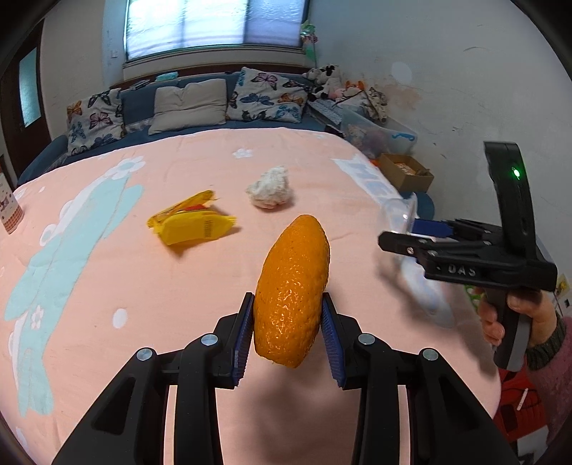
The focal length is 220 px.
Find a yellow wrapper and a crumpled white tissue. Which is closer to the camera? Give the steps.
Yellow wrapper: at (193, 222), depth ~ 22.1 cm
Crumpled white tissue: at (270, 188), depth ~ 26.6 cm
Compare the depths: 22.1 < 26.6
Answer: yellow wrapper
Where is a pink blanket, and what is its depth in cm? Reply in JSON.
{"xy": [107, 286], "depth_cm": 18.9}
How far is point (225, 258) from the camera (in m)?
0.235
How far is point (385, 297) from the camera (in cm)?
22.2
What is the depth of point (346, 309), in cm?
20.9
